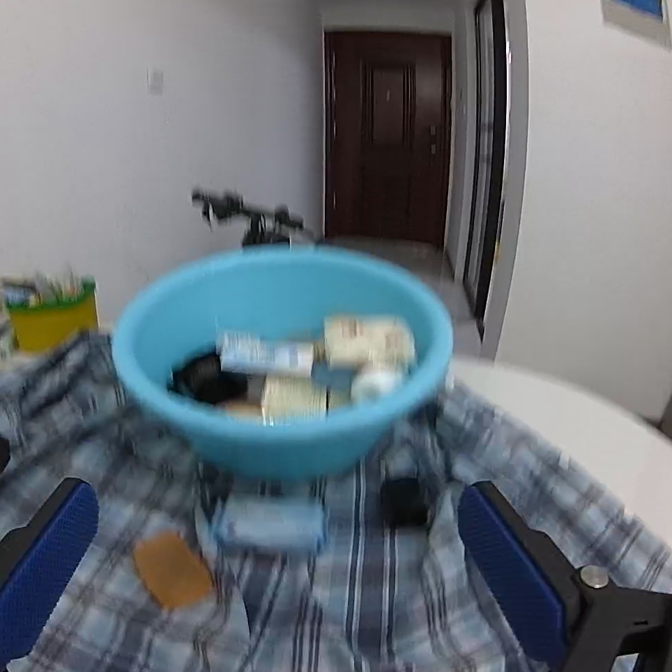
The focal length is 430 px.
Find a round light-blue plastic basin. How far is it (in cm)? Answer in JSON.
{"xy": [270, 293], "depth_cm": 50.6}
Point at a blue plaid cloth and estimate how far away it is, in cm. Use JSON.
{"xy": [367, 667], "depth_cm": 20.0}
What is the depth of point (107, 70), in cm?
97.4
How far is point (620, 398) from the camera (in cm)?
142.2
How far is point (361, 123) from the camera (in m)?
3.578
